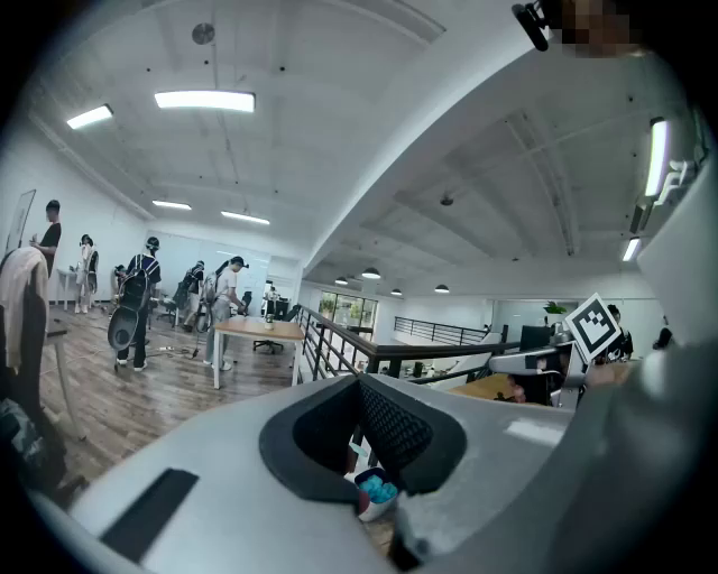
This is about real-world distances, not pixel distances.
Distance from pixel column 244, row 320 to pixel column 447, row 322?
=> around 7.12 meters
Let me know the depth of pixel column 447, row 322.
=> around 6.66 meters
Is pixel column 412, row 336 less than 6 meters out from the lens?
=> no
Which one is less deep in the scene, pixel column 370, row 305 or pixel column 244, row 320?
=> pixel column 244, row 320
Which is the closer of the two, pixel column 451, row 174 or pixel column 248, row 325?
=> pixel column 248, row 325
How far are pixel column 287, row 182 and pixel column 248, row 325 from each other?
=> around 3.25 meters
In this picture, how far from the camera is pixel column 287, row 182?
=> around 3.33 meters
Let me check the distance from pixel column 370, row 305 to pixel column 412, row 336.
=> around 2.42 meters
